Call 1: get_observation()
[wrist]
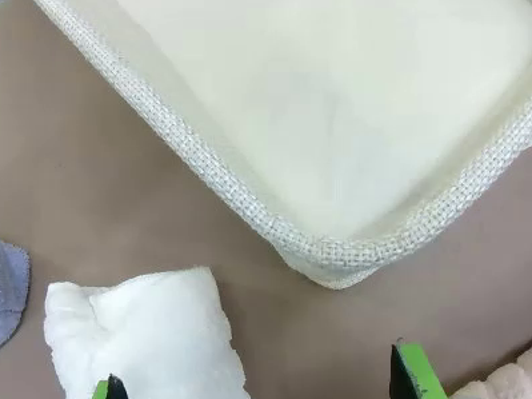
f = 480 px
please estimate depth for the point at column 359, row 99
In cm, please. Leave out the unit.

25.2

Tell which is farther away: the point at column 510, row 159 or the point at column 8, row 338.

point at column 8, row 338

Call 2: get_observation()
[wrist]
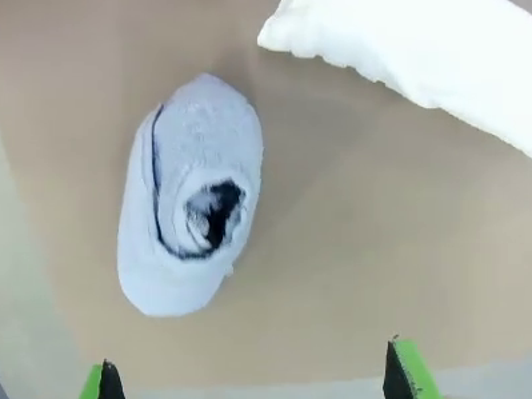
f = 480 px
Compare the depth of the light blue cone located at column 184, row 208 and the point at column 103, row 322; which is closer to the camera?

light blue cone located at column 184, row 208

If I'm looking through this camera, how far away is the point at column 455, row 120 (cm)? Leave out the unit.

33.0

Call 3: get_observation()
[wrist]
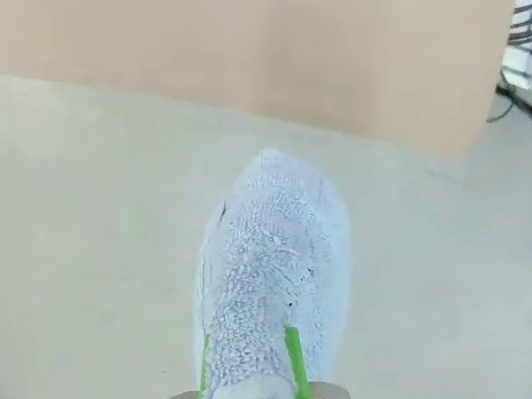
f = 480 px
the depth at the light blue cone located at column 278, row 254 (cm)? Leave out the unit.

16.6

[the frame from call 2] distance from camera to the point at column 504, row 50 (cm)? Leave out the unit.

23.8

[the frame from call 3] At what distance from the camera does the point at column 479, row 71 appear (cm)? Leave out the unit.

38.6

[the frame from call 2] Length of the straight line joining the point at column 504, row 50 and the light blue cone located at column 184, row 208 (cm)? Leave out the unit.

19.9

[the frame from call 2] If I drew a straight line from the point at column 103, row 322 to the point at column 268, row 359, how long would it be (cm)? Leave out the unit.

15.6

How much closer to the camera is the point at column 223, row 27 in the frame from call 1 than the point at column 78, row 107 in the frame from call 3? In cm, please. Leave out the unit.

101.8

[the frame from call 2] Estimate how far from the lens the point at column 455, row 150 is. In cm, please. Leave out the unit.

33.9

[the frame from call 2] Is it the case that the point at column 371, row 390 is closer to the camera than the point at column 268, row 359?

no

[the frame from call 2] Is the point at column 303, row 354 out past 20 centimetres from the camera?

yes

